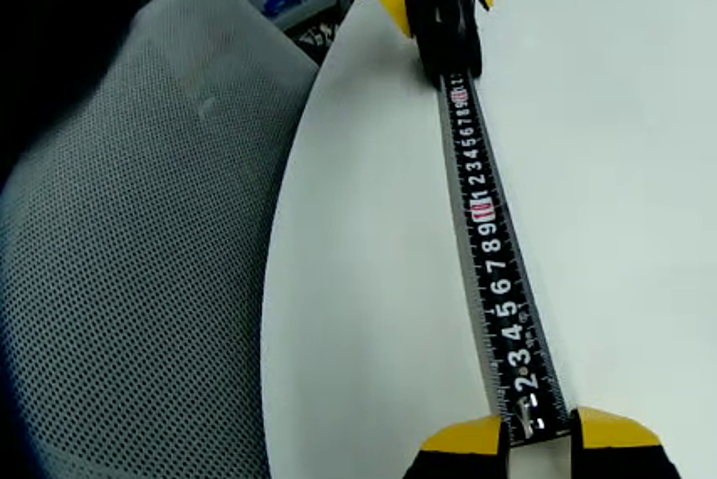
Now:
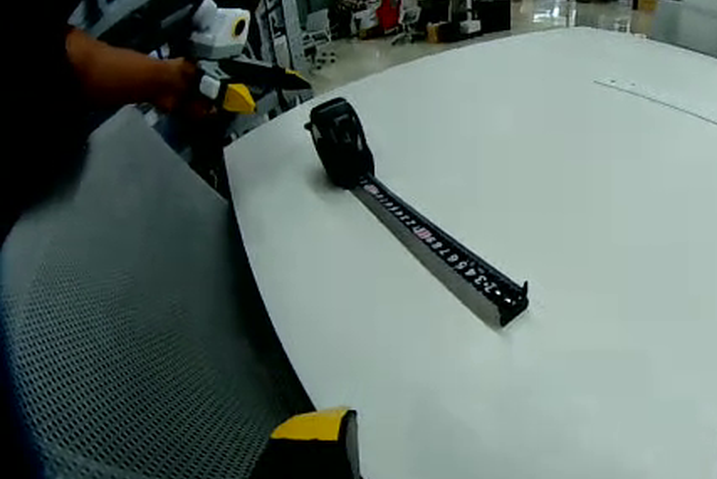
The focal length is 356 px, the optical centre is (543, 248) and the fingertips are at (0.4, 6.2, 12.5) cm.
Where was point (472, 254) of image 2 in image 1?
[530, 296]
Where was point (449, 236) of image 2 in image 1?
[517, 235]
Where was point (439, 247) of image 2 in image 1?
[491, 252]
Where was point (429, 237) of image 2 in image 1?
[487, 223]
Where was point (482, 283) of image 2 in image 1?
[520, 361]
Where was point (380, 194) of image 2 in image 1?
[465, 111]
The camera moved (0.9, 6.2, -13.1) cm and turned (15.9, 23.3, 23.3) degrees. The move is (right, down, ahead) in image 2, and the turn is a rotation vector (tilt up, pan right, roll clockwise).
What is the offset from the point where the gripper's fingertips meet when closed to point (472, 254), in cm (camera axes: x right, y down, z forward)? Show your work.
In image 1: (530, 296)
Lens distortion: small
Without the rotation = (530, 296) rotated by (-15.9, -23.3, -23.3) degrees = (417, 446)
Parallax in y = 446 - 254 = 192 px
Pixels from centre = 446 - 248 = 198 px
Depth = (focal length * move down - pixels from centre * move ahead) / parallax = (356 * 6.2 - 198 * (-13.1)) / 192 = (2207.2 - (-2593.8)) / 192 = 4801 / 192 = 25.0 cm
Right of the camera = (x - centre x) * depth / focal length = (472 - 543) * 25.0 / 356 = -5.0 cm
Down from the camera = (y - centre y) * depth / focal length = (254 - 248) * 25.0 / 356 = 0.4 cm
From the fingertips = (right, down, depth) - fingertips = (-5.0, 0.4, 25.0) - (0.4, 6.2, 12.5) = (-5.4, -5.8, 12.5) cm
Would closing now pinch that exact spot? no
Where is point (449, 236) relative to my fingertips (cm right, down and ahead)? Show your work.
In image 1: (517, 235)
Lens distortion: small
Without the rotation = (517, 235) rotated by (-15.9, -23.3, -23.3) degrees = (376, 385)
Parallax in y = 385 - 236 = 149 px
Pixels from centre = 385 - 248 = 137 px
Depth = (focal length * move down - pixels from centre * move ahead) / parallax = (356 * 6.2 - 137 * (-13.1)) / 149 = (2207.2 - (-1794.7)) / 149 = 4001.9 / 149 = 26.9 cm
Right of the camera ≈ -7.3 cm
Down from the camera ≈ -1.0 cm
From the fingertips = (right, down, depth) - fingertips = (-7.3, -1.0, 26.9) - (0.4, 6.2, 12.5) = (-7.7, -7.2, 14.4) cm
Would closing now pinch that exact spot? no
